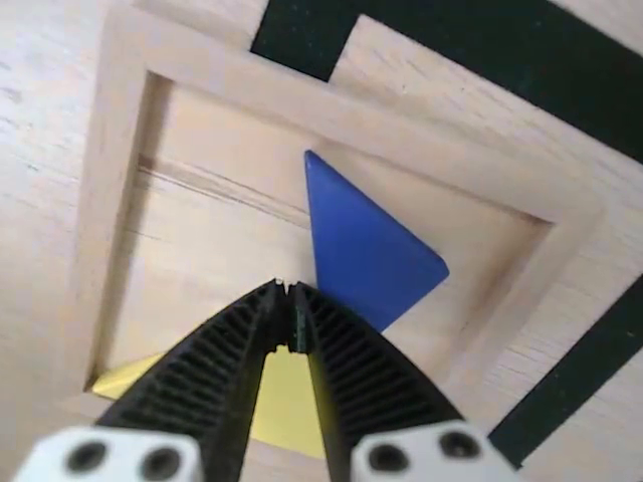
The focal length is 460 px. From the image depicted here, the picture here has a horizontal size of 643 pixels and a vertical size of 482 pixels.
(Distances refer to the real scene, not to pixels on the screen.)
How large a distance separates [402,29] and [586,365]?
0.114 meters

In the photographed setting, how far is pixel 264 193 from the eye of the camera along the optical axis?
0.386 feet

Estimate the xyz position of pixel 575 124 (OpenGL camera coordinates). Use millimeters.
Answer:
(61, 26, -108)

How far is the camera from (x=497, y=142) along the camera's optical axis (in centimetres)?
11.1

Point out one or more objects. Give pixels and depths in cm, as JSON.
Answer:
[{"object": "yellow triangle", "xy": [286, 407], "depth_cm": 14.8}, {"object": "blue triangle", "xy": [367, 246], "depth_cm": 11.9}]

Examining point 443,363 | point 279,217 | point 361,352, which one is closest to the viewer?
point 361,352

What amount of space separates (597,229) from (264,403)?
0.359 feet

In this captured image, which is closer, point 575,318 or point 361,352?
point 361,352

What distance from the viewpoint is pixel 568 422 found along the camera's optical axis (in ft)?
0.500

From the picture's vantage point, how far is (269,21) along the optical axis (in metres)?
0.101

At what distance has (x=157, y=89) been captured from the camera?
0.109m

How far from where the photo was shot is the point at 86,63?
10.9cm

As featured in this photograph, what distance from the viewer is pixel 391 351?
0.327ft

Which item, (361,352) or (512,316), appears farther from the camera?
(512,316)

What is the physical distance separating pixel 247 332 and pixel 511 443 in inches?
4.32

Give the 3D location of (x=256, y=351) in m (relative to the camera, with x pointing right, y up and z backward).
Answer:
(-0.014, -0.028, -0.107)

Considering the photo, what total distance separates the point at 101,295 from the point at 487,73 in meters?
0.118

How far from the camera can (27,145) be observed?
0.118 m
